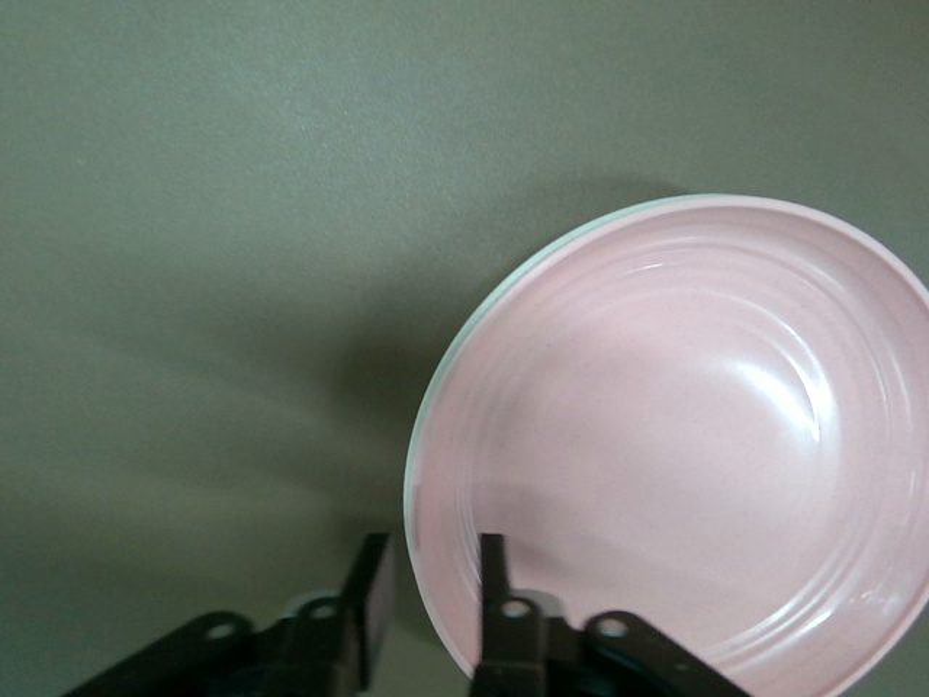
The lateral offset of the pink plate at [682, 436] from the gripper fingertips is 0.089 metres right.
In the eye-in-hand camera, the up/down gap between the gripper's aim and the pink plate at [682, 436] is 0.028 metres up.
In the pointing direction, the distance still to close between the jaws and the pink plate at [682, 436] is 0.045 metres.
